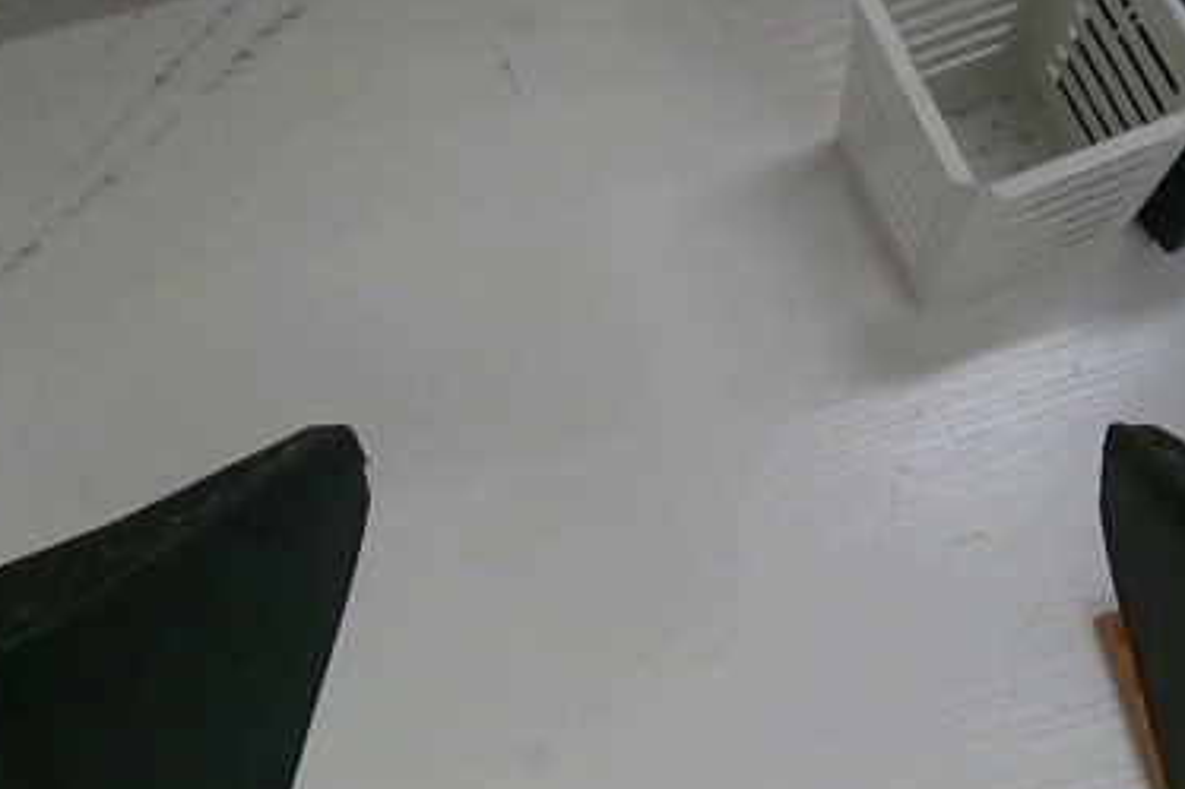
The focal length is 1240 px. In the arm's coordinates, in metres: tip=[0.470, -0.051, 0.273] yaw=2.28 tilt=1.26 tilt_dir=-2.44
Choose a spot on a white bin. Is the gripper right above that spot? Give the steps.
White bin: at (1034, 77)
Where the gripper would land: (745, 663)
Gap right in the picture ≈ 0.103 m
Gap up in the picture ≈ 0.201 m
Picture right, in the arm's axes = (cos(yaw), sin(yaw)) = (cos(2.28), sin(2.28)) = (-0.651, 0.759)
Picture up, in the arm's axes = (-sin(yaw), cos(yaw)) = (-0.759, -0.651)
Move = gap right * picture right + gap up * picture up = 0.103 * (-0.651, 0.759) + 0.201 * (-0.759, -0.651) = (-0.220, -0.053) m
Goal = tip + move = (0.470, -0.051) + (-0.220, -0.053) = (0.250, -0.104) m
Distance to move = sqrt((-0.220)^2 + (-0.053)^2) = 0.226 m
Lined up (within 0.02 m)? 0.226 >= 0.02, so no
